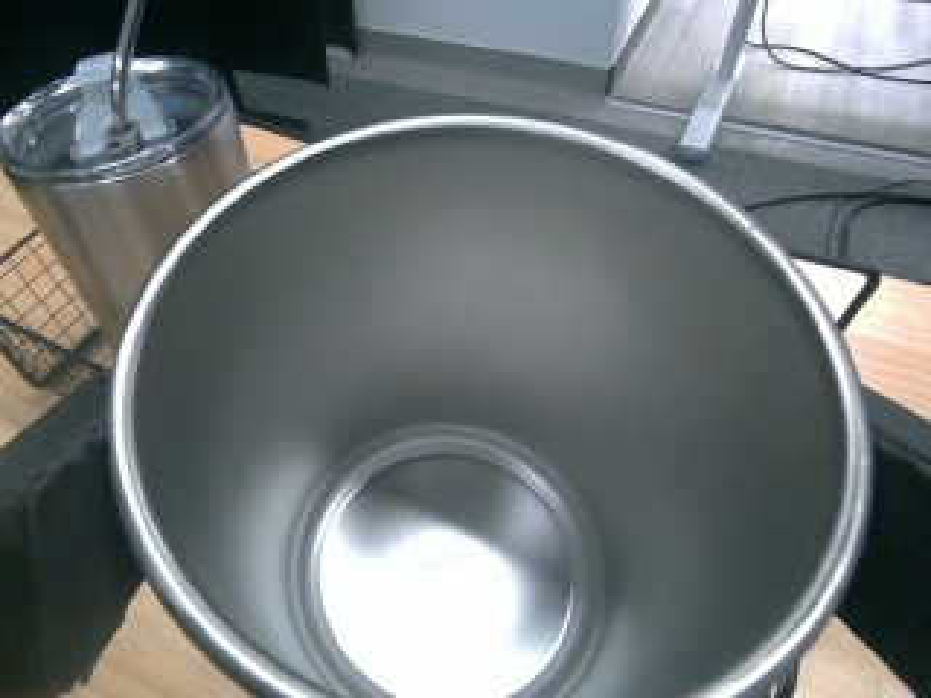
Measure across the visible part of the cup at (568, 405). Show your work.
True span ≈ 8.1 cm
Edge pixels: (112, 405), (862, 405)
Span in the image = 862 - 112 = 750 px
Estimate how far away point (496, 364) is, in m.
0.11
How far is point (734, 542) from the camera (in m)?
0.08
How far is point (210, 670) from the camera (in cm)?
26.4
